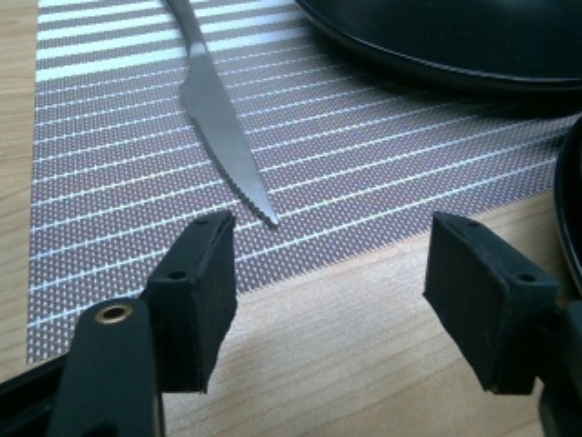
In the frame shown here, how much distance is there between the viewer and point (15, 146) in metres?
0.169

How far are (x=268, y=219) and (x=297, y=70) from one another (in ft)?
0.341

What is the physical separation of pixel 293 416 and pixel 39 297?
8.7 cm

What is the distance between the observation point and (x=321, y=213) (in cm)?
14.9

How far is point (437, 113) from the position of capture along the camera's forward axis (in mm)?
191

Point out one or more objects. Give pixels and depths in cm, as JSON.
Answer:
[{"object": "grey striped placemat", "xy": [362, 137], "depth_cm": 17.8}, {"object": "silver knife", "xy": [220, 117], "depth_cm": 18.3}, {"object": "black plate", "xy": [490, 35], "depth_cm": 22.9}]

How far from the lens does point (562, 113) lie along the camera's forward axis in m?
0.194

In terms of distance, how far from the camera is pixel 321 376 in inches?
4.40

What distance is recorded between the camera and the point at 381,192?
0.157 meters

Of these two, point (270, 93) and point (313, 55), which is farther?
point (313, 55)

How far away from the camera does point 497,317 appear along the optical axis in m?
0.069

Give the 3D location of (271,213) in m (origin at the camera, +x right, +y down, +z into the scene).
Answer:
(-0.007, -0.002, 0.147)

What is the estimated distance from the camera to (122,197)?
0.498 ft

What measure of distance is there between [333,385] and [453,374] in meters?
0.035

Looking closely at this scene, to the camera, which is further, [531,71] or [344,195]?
[531,71]

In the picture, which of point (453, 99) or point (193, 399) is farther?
point (453, 99)

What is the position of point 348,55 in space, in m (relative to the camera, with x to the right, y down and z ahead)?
(0.033, -0.093, 0.224)

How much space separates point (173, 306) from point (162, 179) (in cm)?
10.0
